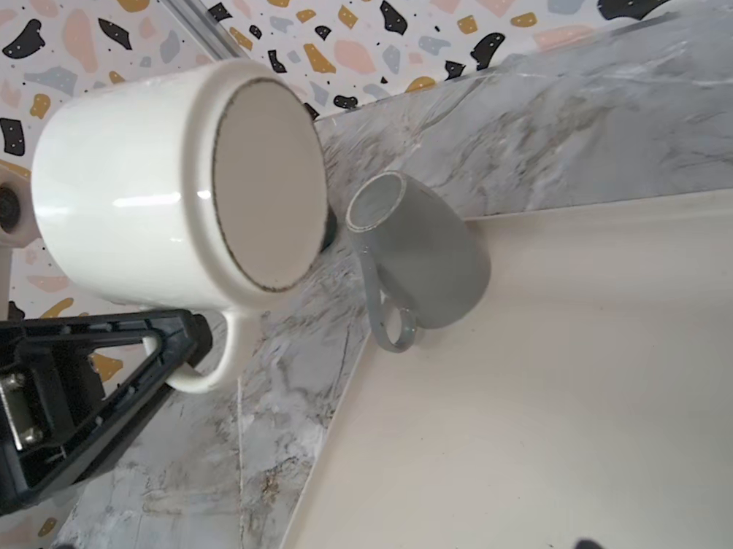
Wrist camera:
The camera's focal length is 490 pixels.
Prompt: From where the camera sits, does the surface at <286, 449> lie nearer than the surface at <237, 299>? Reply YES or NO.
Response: NO

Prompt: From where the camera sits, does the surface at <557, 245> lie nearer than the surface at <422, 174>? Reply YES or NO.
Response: YES

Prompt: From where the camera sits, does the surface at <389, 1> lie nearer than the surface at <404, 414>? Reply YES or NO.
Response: NO

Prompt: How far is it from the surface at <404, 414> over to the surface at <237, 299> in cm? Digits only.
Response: 23.4

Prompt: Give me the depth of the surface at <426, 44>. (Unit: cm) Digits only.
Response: 60.8

